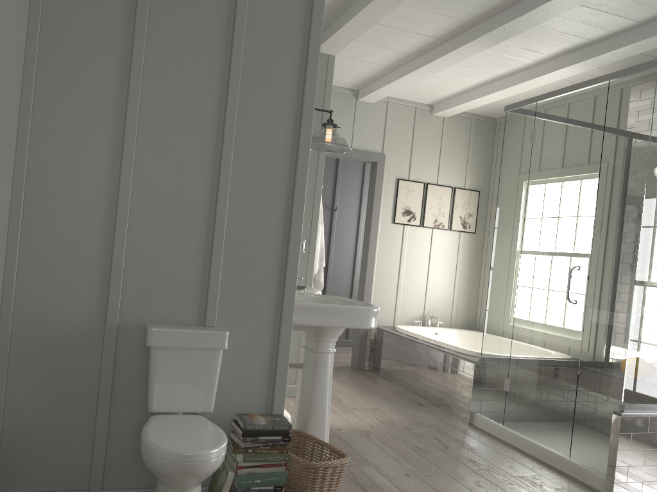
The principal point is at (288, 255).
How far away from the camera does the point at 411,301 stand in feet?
19.3

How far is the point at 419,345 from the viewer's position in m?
4.88

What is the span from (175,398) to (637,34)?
3.60 metres

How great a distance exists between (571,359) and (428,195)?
280cm

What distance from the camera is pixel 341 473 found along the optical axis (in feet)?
8.57

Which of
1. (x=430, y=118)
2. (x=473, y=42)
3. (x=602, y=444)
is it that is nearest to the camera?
(x=602, y=444)

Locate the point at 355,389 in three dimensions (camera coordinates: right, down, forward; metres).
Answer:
(0.57, 1.16, 4.87)

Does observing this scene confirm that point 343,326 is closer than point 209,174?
No

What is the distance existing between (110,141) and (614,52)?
342cm

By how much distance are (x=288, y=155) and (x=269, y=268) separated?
1.66 feet

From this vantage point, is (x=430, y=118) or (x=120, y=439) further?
(x=430, y=118)

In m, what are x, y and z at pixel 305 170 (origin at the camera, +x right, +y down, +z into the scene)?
(0.08, -0.37, 2.52)

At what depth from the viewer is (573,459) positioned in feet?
10.9

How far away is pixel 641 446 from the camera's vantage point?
3.04 metres

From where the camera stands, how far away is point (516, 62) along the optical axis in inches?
175

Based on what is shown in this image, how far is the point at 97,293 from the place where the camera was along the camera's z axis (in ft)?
7.46

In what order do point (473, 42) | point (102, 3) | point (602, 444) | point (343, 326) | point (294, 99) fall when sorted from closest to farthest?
point (102, 3) → point (294, 99) → point (343, 326) → point (602, 444) → point (473, 42)

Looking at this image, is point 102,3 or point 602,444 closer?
point 102,3

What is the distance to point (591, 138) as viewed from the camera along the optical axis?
11.2ft

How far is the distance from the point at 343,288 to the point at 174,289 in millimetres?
4857

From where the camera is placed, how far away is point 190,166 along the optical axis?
7.78ft

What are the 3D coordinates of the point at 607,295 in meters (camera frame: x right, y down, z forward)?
(1.80, 0.23, 3.19)

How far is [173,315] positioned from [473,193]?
178 inches
